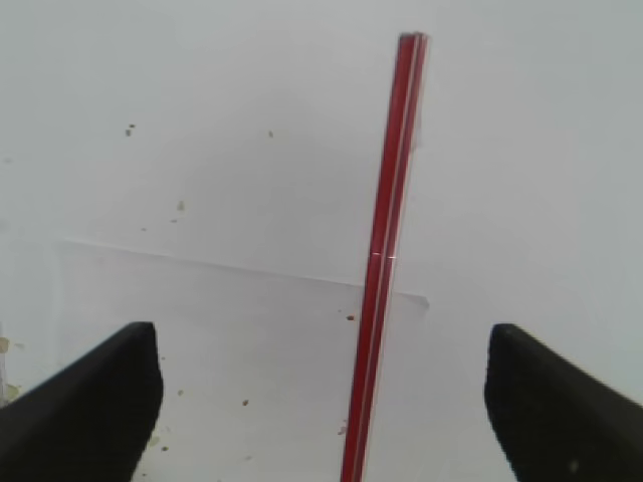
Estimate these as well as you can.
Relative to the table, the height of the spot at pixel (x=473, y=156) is 0.0 cm.
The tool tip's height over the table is 8.9 cm.
